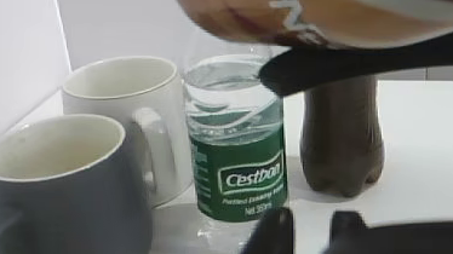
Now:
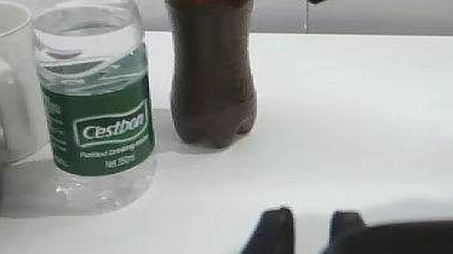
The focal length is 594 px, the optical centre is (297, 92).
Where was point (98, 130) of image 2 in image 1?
[240, 178]
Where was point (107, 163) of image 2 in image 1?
[246, 210]
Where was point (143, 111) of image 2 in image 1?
[280, 161]
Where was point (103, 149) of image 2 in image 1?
[243, 196]
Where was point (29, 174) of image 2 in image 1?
[174, 217]
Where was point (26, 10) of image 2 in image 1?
[172, 64]
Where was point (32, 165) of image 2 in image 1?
[176, 208]
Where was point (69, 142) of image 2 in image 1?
[213, 189]
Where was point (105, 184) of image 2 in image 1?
[243, 229]
